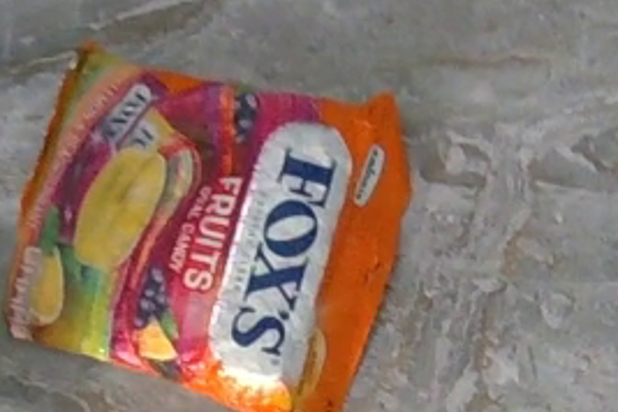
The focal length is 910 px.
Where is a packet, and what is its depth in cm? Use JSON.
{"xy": [209, 237], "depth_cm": 33.6}
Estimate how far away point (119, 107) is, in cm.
36.8
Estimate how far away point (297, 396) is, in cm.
32.7
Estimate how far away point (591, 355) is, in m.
0.31
